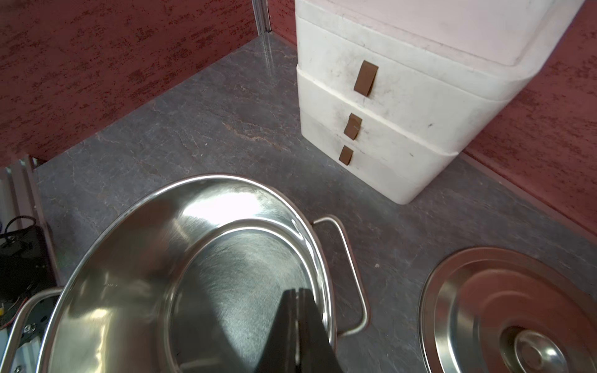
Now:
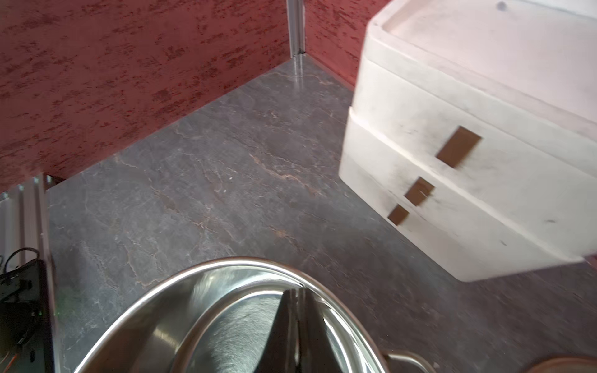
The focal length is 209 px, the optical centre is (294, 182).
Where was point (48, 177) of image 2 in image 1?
[34, 159]
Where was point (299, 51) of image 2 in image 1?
[266, 30]
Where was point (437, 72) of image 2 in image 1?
[341, 19]
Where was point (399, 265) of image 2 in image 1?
[350, 198]
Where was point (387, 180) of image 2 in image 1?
[333, 124]
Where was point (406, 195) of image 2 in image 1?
[345, 132]
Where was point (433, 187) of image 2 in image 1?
[361, 120]
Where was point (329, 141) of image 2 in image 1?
[293, 106]
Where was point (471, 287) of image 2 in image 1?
[407, 208]
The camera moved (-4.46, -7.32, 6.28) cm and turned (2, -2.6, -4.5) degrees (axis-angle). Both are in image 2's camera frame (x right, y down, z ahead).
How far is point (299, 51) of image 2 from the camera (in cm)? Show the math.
In image 1: (266, 30)
Lens distortion: small, but non-square pixels can throw off triangulation
Estimated depth ≈ 66.4 cm
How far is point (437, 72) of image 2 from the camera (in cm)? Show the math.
In image 1: (341, 19)
Lens distortion: small, but non-square pixels can throw off triangulation
Estimated depth ≈ 17.9 cm
